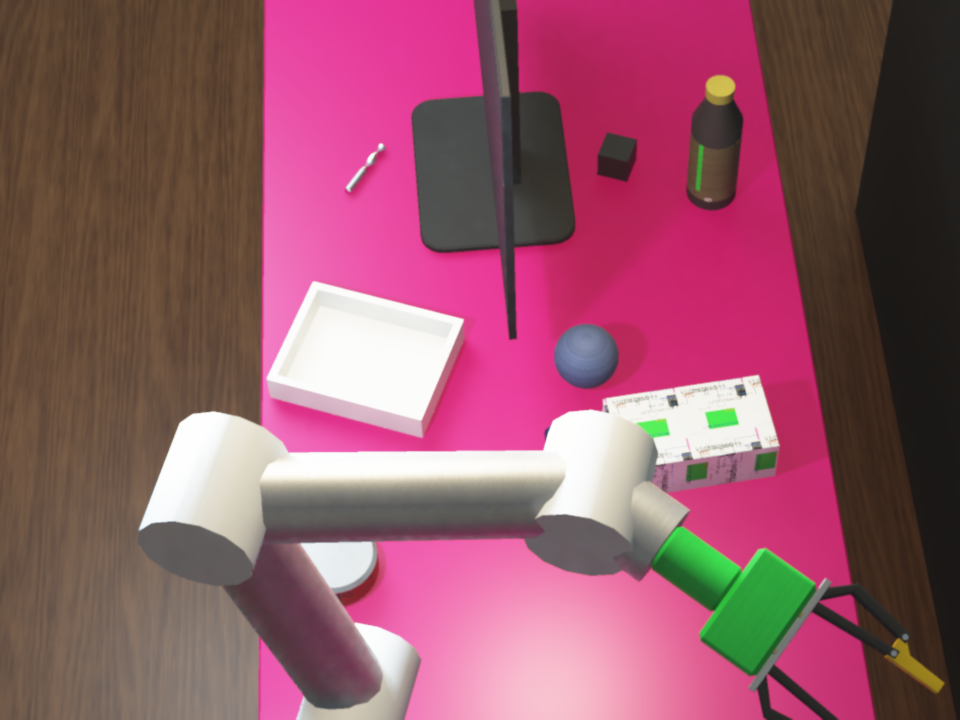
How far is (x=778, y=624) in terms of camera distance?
162.1cm

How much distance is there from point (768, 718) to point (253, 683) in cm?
129.2

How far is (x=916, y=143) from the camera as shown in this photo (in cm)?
276.5

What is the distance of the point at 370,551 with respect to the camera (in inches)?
81.41

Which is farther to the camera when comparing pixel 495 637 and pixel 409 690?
pixel 495 637

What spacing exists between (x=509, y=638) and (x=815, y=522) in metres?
0.327

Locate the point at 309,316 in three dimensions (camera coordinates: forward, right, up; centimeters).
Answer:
(225.5, -18.0, 4.6)

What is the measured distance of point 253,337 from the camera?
311.5 cm

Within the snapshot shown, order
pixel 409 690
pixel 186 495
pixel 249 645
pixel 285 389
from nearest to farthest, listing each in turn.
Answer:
pixel 186 495
pixel 409 690
pixel 285 389
pixel 249 645

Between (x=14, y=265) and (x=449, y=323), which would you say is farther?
(x=14, y=265)

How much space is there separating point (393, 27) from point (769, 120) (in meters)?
0.458

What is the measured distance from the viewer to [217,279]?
10.430 feet

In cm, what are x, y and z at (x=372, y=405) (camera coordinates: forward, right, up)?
(216.9, -10.9, -4.6)

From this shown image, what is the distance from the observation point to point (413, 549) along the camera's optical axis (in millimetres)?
2108

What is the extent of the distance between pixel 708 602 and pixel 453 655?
1.525ft

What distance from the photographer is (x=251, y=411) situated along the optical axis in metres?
3.039

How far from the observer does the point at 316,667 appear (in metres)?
1.708
